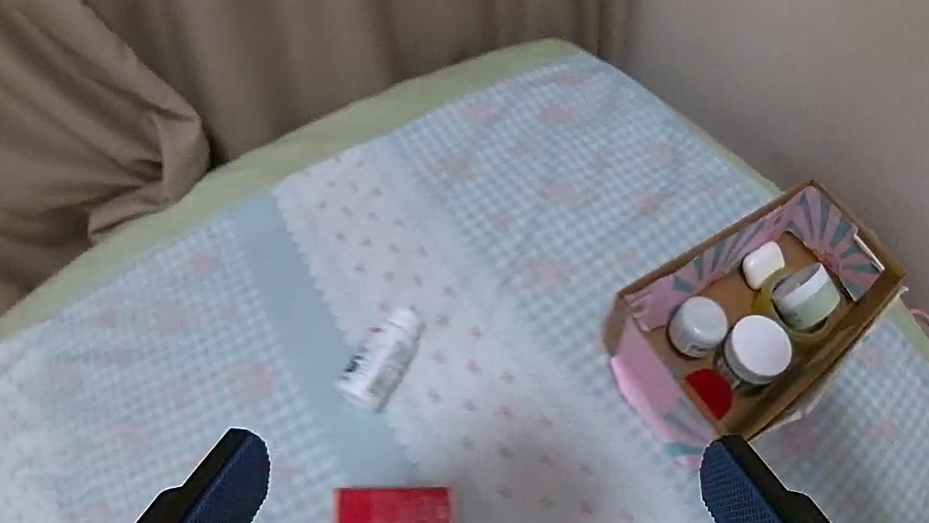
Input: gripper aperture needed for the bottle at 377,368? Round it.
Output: 5 cm
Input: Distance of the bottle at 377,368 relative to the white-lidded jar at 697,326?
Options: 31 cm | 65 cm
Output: 31 cm
